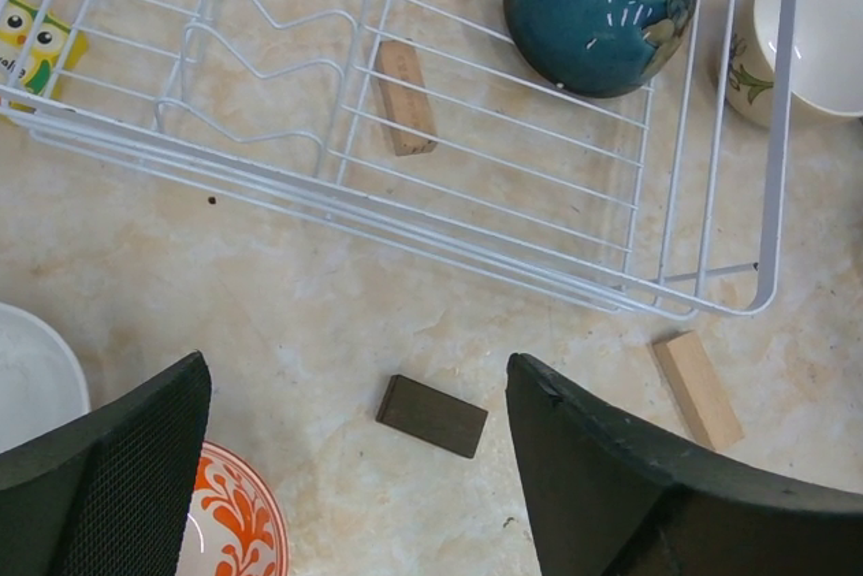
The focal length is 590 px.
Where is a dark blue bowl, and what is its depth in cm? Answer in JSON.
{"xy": [596, 15], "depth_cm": 33.8}
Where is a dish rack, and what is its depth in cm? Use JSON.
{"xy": [218, 95], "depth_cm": 37.3}
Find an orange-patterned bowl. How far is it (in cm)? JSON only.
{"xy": [234, 553], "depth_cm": 30.3}
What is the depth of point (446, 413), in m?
0.345
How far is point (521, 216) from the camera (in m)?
0.394
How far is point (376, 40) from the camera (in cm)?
39.0
